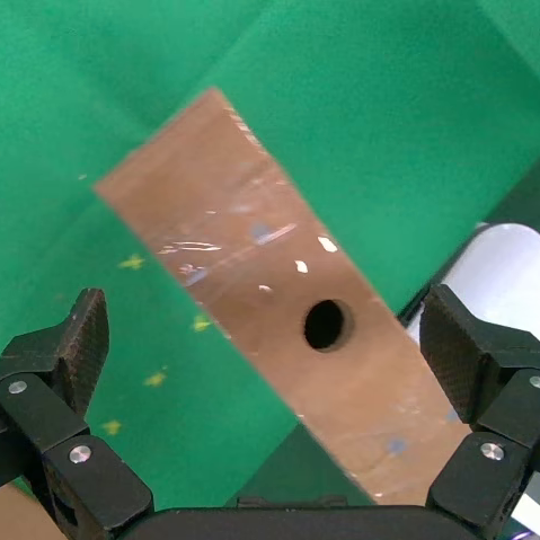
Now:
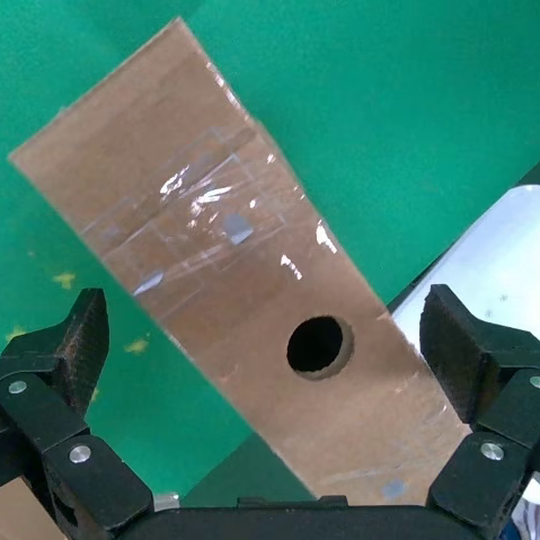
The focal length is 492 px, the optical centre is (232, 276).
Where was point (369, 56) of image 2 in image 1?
[348, 116]
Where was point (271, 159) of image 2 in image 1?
[282, 182]
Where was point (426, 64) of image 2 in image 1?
[397, 120]
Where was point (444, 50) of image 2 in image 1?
[411, 107]
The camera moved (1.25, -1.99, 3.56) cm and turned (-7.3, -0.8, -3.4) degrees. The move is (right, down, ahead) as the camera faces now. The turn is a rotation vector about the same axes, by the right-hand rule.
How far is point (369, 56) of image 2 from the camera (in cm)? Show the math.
Match in image 1: (348, 116)
Lens distortion: small
Without the rotation = (348, 116) rotated by (7.3, 0.8, 3.4) degrees = (373, 51)
Parallax in y = 51 - 56 = -5 px, too small to triangulate
Depth ≈ 33.3 cm
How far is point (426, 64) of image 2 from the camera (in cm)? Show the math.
Match in image 1: (397, 120)
Lens distortion: small
Without the rotation = (397, 120) rotated by (7.3, 0.8, 3.4) degrees = (424, 58)
Parallax in y = 58 - 64 = -6 px, too small to triangulate
Depth ≈ 34.0 cm
